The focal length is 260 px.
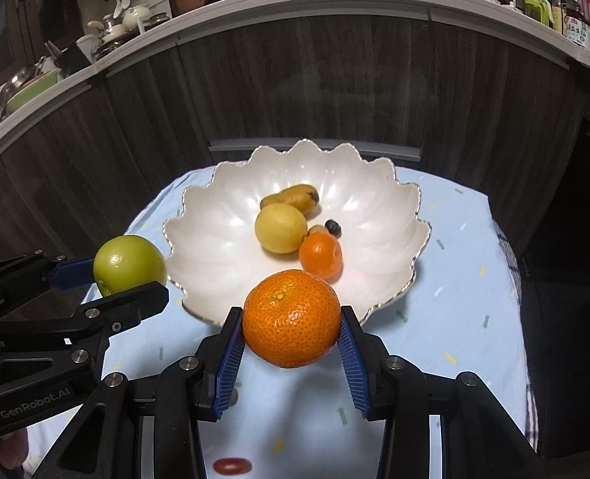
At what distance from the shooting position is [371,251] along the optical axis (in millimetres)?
286

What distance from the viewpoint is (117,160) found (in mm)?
757

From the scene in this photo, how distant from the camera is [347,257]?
28.9cm

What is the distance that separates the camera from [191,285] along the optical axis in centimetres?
24.2

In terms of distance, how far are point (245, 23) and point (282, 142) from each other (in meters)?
0.323

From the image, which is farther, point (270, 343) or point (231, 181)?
point (231, 181)

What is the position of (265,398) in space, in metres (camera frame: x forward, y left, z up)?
(0.198, 0.026, -0.139)

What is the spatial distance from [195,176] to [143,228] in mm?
144

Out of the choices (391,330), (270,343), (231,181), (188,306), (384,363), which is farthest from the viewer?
(231,181)

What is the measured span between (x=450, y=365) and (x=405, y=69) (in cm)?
52.1

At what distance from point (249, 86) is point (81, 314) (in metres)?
0.613

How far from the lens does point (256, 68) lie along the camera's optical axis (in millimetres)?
505

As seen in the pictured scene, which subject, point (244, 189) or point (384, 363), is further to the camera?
point (244, 189)

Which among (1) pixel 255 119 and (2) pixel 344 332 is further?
(1) pixel 255 119

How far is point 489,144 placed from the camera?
452mm

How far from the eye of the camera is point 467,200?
1.042 ft

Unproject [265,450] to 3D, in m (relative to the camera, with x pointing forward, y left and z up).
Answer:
(0.164, 0.024, -0.174)

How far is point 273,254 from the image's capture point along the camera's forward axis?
304 millimetres

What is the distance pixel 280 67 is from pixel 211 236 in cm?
42.5

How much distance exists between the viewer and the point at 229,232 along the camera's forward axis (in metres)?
0.333

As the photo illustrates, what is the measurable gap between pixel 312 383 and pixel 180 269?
168 mm

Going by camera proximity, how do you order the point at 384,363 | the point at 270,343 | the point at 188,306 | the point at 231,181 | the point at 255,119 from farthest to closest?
the point at 255,119 → the point at 231,181 → the point at 188,306 → the point at 270,343 → the point at 384,363

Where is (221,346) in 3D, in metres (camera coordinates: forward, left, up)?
(0.086, 0.027, -0.038)
